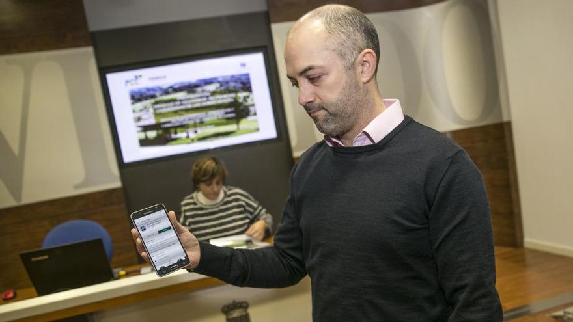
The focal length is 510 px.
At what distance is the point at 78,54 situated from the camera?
179 inches

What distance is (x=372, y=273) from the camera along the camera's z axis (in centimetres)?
114

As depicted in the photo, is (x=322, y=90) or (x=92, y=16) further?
(x=92, y=16)

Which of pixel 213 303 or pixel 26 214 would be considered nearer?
pixel 213 303

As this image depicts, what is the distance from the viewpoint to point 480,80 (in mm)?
4762

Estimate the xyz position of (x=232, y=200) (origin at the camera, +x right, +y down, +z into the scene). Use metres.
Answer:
(-0.38, 0.28, 3.59)

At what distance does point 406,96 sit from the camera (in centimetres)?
527

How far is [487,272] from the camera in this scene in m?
1.04

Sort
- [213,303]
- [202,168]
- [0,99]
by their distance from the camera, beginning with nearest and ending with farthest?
[213,303]
[202,168]
[0,99]

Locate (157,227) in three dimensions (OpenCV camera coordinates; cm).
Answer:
(-36, 18, 140)

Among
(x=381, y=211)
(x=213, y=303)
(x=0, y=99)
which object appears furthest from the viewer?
(x=0, y=99)

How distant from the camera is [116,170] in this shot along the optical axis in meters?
4.64

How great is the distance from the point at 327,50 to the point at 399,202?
0.38m

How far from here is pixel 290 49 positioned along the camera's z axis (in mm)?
1189

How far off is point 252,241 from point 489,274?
72.6 inches

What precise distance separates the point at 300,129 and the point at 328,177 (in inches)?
149

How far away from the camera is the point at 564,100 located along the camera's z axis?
156 inches

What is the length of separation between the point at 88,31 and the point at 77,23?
0.11 m

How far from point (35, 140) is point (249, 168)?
1.94 m

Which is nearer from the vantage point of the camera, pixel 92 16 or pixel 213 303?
pixel 213 303

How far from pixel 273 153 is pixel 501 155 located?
2.16 meters

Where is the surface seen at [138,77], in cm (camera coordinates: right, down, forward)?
(-138, -78, 475)

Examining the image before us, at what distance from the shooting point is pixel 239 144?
16.4ft
